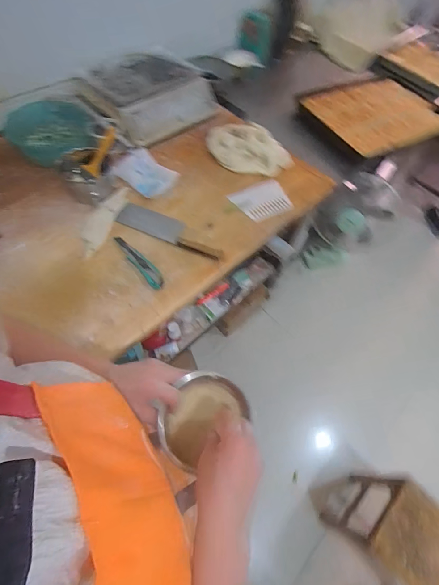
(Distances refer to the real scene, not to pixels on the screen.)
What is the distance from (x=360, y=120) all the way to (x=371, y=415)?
1.980m

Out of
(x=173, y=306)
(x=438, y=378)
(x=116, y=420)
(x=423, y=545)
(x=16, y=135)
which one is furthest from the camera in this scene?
(x=438, y=378)

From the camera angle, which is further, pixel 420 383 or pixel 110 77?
pixel 420 383

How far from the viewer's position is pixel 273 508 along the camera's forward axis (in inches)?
47.54

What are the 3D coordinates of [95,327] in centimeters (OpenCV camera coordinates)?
(-25.7, 7.3, 64.6)

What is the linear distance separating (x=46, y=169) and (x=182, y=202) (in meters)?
0.395

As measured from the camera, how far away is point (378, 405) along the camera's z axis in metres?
2.200

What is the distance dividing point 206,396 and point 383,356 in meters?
2.114

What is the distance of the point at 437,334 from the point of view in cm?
192.9

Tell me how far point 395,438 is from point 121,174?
2.384 m

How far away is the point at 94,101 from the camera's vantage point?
938 millimetres

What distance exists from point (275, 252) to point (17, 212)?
0.817 m

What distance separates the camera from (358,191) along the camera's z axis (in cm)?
145.6

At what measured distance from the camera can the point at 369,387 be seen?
7.371ft

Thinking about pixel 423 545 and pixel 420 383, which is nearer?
pixel 423 545

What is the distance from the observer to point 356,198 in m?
1.392

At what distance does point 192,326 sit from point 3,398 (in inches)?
35.83

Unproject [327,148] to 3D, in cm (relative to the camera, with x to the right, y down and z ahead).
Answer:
(47.4, -63.6, 133.0)

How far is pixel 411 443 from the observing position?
206.2 centimetres

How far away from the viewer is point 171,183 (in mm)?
855

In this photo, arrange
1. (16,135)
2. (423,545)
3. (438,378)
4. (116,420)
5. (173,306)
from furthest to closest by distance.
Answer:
(438,378)
(16,135)
(423,545)
(173,306)
(116,420)

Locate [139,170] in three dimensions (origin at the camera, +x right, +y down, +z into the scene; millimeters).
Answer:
(-225, -345, 869)
